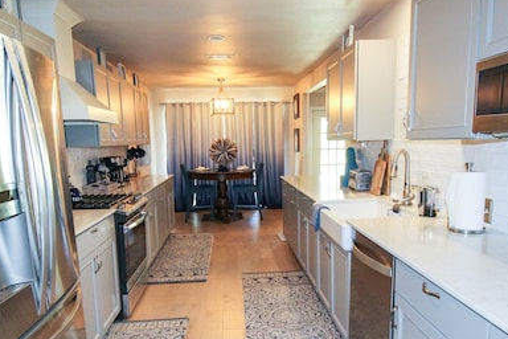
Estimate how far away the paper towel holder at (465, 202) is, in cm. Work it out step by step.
Edge pixels: (467, 170), (464, 233)
True size ≈ 31.8 cm
Size in the image = sqrt((467 - 464)^2 + (233 - 170)^2) = 63 px
Focal length ≈ 390 px
Distance = focal length * true size / size in the image = 390 * 31.8 / 63 = 196.9 cm
